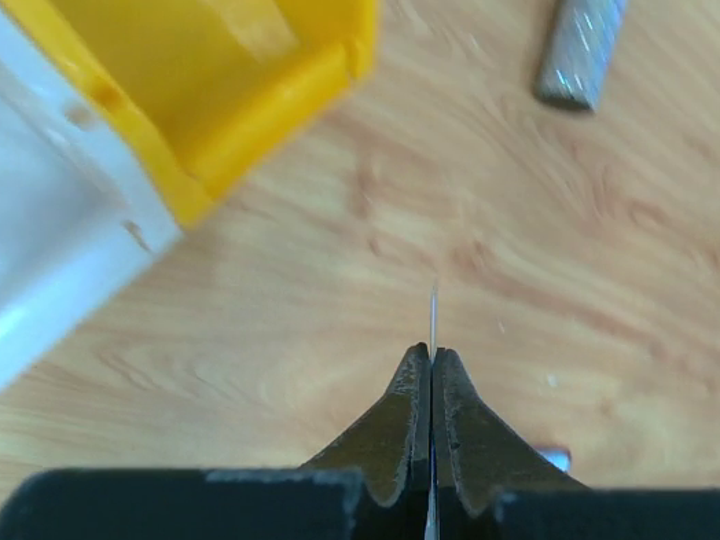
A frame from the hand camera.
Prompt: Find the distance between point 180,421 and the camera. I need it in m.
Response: ~0.301 m

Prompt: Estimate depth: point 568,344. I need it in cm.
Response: ~43.0 cm

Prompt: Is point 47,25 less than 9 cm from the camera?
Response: Nope

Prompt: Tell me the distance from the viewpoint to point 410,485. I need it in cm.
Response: ~7.2 cm

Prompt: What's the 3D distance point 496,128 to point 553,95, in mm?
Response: ~44 mm

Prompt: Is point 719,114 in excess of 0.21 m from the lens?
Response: Yep

